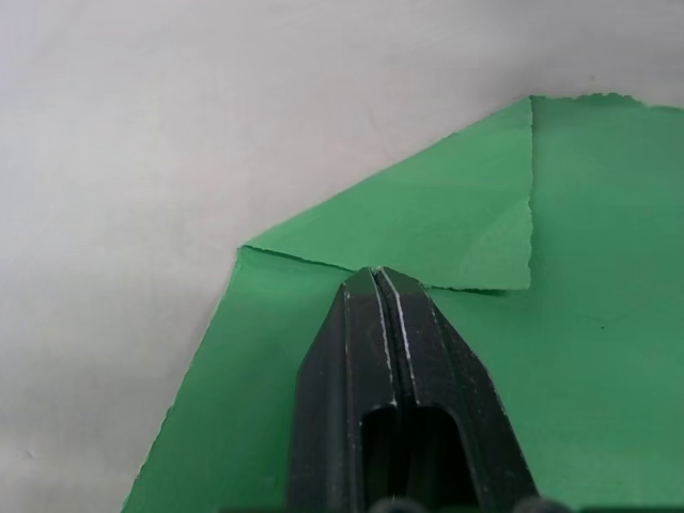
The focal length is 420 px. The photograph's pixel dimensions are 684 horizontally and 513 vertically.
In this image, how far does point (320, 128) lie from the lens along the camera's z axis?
147mm

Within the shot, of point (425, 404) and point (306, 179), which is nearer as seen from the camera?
point (425, 404)

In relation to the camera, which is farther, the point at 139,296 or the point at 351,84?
the point at 351,84

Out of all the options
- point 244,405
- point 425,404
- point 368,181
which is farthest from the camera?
point 368,181

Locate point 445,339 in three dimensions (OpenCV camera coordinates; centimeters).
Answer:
(1.7, 1.4, 6.8)

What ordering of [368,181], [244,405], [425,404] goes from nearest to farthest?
[425,404] → [244,405] → [368,181]

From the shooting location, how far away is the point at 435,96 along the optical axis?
15.1 cm

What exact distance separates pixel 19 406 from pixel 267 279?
67 mm

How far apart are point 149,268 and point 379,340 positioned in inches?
3.28

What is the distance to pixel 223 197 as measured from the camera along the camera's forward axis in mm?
133

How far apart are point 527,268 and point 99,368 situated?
0.108 meters

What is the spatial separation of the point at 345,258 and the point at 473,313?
33 mm

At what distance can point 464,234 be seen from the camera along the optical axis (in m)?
0.107

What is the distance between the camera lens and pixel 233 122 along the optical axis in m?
0.152

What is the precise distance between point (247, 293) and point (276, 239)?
1.8 cm

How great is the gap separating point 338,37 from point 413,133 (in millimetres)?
64

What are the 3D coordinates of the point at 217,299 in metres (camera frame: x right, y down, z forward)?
(-0.032, 0.011, 0.108)

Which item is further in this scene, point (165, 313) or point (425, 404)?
point (165, 313)

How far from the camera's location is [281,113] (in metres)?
0.153

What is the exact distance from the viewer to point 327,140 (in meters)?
0.143

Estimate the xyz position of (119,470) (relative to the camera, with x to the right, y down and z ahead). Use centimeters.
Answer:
(-4.8, 4.6, 8.9)

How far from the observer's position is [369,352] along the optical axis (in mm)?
63

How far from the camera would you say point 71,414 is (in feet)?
0.322
